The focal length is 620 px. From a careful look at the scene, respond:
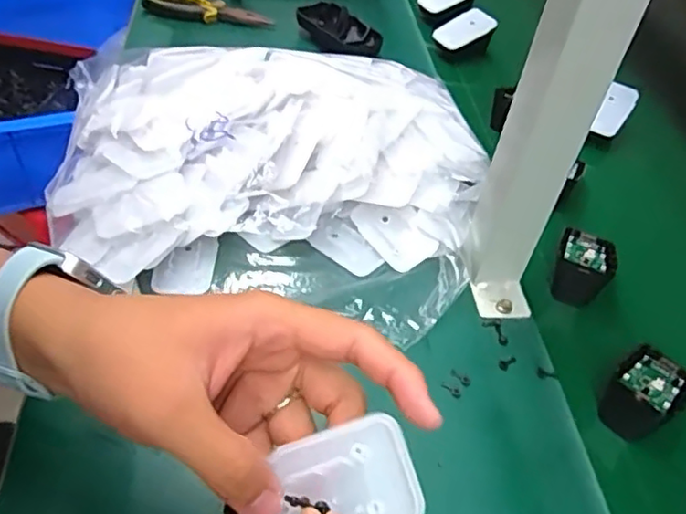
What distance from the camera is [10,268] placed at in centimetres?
28.4

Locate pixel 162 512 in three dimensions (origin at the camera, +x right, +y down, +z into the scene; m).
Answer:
(-0.103, 0.146, 0.353)

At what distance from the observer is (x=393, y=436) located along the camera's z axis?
0.755 feet

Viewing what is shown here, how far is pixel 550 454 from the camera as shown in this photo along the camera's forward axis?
1.262 feet

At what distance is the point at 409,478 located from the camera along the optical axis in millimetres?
222

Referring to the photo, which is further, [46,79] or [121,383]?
[46,79]

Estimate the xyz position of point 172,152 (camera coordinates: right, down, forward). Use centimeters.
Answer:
(-13.2, -8.0, 47.6)

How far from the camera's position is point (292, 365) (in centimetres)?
26.0

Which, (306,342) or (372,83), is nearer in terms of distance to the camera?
(306,342)

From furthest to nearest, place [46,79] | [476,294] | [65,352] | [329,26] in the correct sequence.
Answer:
[46,79], [329,26], [476,294], [65,352]

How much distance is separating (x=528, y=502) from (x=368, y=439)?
17.8 cm

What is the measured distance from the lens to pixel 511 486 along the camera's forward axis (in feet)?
1.205

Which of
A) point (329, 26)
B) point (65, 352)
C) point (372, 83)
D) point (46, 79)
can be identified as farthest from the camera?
point (46, 79)

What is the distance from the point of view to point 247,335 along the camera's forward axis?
0.245 m

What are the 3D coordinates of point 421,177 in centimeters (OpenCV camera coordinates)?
(6.2, -6.3, 49.0)

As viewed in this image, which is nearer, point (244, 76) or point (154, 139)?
point (154, 139)

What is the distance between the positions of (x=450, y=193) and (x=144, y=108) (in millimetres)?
256

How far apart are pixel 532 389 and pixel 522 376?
1.1cm

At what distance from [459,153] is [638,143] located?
26.6cm

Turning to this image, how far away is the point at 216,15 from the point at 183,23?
0.130 feet

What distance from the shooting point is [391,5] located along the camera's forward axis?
2.615 ft

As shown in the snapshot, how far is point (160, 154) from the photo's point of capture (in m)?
0.475

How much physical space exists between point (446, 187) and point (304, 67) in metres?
0.164
